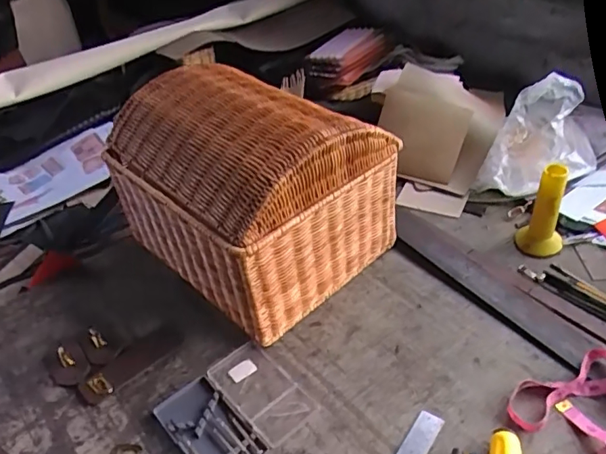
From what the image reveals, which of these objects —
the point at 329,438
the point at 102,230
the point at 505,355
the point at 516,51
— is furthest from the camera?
the point at 516,51

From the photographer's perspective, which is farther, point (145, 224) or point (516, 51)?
point (516, 51)

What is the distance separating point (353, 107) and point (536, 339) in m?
0.78

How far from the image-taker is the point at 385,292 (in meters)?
0.73

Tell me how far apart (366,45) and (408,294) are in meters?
0.88

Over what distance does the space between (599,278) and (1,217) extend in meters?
1.00

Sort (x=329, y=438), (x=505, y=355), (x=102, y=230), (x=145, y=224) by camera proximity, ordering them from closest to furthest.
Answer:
(x=329, y=438) → (x=505, y=355) → (x=145, y=224) → (x=102, y=230)

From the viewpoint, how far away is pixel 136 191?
724 millimetres

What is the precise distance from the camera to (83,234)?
36.23 inches

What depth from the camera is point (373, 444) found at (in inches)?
21.95

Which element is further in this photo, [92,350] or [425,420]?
[92,350]

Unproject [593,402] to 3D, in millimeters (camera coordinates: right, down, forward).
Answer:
(315, 190, 579)

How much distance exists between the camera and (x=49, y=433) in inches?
23.55

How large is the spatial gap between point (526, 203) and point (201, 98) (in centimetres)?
52.4

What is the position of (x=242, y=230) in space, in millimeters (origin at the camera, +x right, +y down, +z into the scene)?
(-65, 4, 571)

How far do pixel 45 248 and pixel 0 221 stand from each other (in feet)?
0.56

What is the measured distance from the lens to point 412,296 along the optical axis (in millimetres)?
718

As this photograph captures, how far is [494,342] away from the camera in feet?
2.12

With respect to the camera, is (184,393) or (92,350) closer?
(184,393)

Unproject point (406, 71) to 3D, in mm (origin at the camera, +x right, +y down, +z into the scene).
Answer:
(195, -292, 1004)

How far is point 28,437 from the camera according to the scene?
0.60m

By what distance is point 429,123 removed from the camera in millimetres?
983

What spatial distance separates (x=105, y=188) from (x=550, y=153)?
0.78 meters
